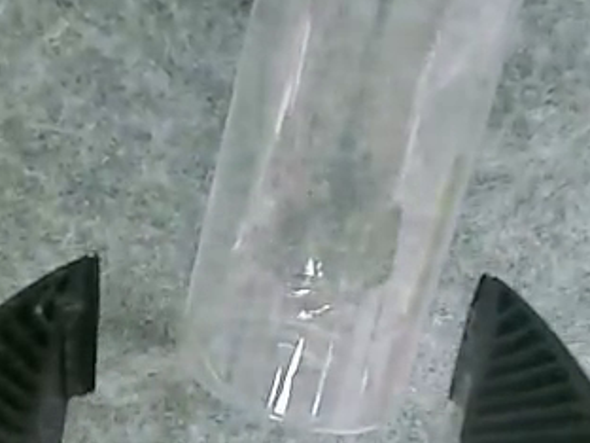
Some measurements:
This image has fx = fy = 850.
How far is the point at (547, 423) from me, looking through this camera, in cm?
10.1 centimetres.
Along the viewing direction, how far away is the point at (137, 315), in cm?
16.9 centimetres.
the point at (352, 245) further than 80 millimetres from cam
Yes.
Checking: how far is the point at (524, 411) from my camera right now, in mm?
104 millimetres.
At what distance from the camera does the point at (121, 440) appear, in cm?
17.8 centimetres.
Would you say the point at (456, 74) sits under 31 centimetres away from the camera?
Yes.
